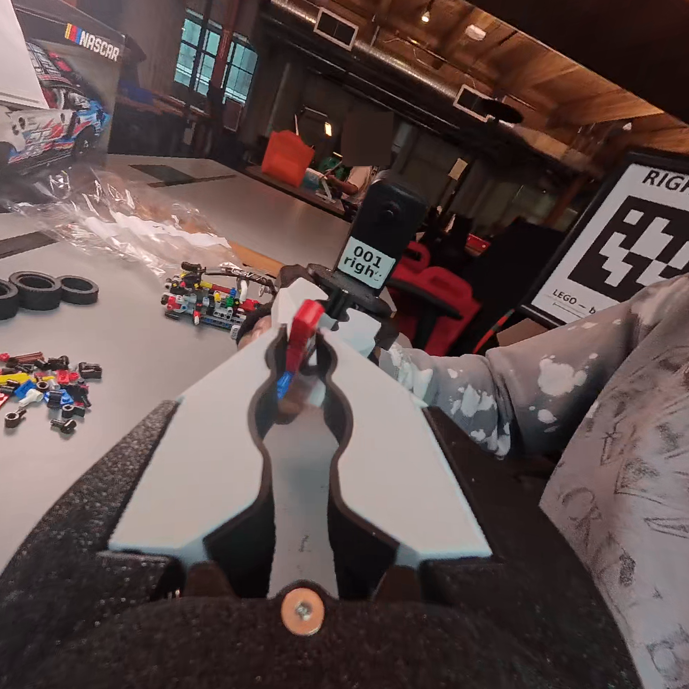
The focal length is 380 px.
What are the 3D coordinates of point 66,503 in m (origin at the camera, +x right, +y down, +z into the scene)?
(-0.053, 0.030, 0.063)

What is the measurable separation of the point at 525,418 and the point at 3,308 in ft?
1.726

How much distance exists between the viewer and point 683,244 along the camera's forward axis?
0.650 metres

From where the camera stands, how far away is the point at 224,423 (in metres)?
0.086

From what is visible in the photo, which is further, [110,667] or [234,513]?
[234,513]

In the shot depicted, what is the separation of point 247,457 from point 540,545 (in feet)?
0.184

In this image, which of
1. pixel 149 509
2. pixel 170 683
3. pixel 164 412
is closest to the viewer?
pixel 170 683

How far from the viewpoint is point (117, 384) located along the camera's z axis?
1.020ft

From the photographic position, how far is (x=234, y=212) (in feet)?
3.199

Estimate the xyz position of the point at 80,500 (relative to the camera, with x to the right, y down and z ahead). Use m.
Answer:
(-0.050, 0.029, 0.064)

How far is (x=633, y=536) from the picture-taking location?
27.2 centimetres

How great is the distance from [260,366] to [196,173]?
131.8 centimetres

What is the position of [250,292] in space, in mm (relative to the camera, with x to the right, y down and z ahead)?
(-164, -85, 624)

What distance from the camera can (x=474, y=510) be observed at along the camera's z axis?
71 mm

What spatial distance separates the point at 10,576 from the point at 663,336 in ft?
1.473

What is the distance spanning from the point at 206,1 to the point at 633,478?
5968 mm

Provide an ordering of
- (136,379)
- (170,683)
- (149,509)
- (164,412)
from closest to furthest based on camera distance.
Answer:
(170,683), (149,509), (164,412), (136,379)

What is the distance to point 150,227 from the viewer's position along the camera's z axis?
55.7 centimetres

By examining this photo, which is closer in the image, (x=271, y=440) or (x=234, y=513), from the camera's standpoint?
(x=234, y=513)

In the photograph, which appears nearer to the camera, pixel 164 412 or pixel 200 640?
pixel 200 640

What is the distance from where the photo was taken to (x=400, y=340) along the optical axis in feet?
2.495

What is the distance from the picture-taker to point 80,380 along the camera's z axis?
28.8 centimetres

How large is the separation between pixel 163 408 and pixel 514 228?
1.546 m
